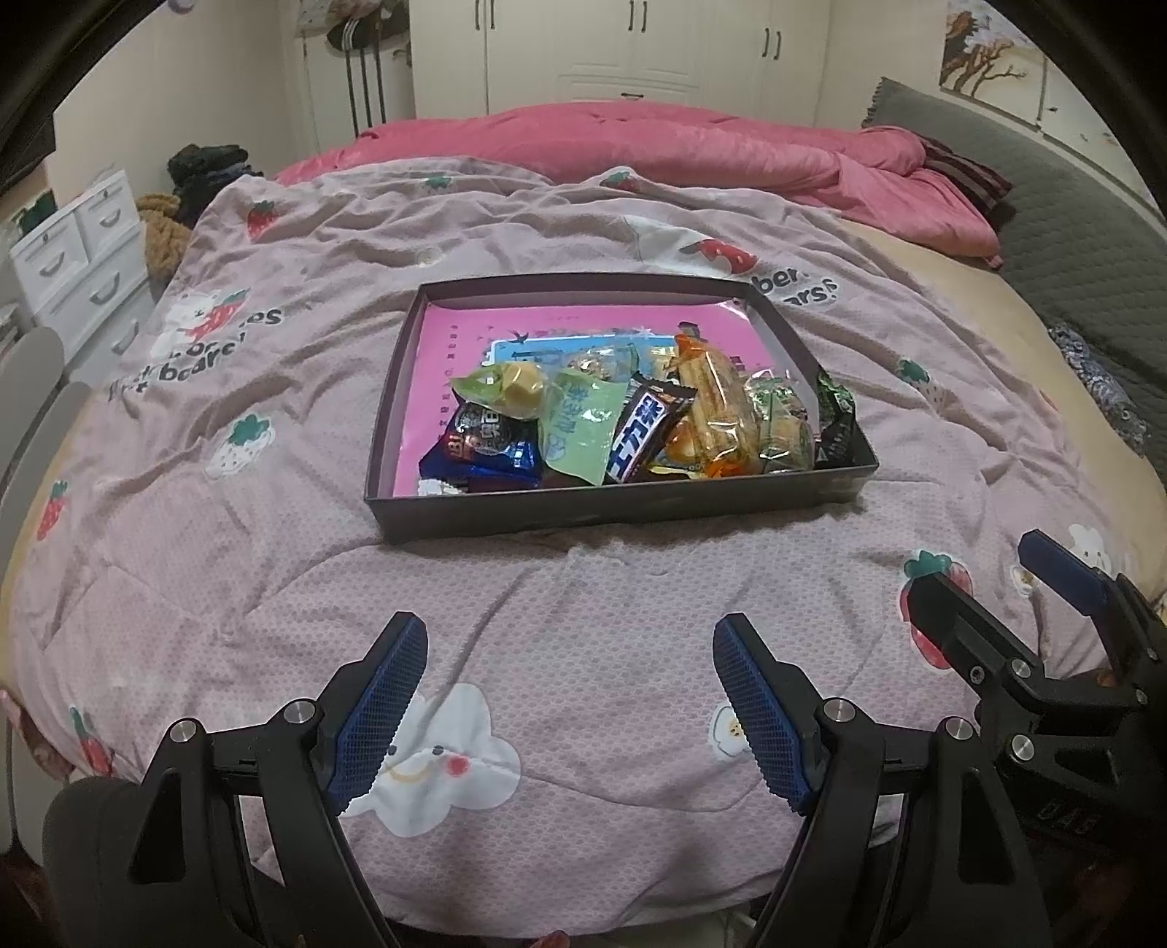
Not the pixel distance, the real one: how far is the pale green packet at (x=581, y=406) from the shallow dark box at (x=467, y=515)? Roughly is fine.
approx. 87 mm

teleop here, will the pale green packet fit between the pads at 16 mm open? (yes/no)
no

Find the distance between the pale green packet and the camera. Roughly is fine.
approx. 248 mm

